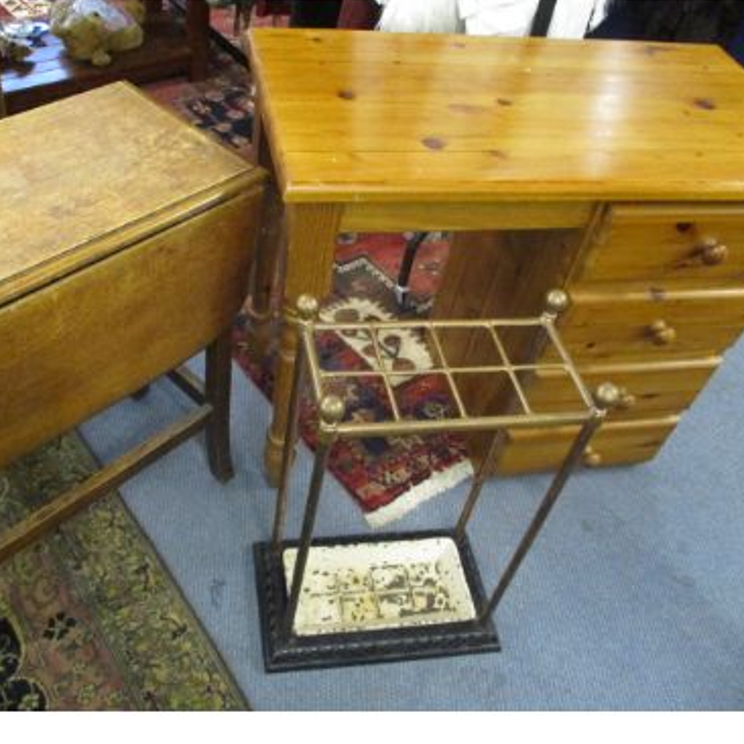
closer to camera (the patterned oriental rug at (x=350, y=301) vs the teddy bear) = patterned oriental rug
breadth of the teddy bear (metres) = 0.2
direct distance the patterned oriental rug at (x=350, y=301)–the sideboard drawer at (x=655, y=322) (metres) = 0.9
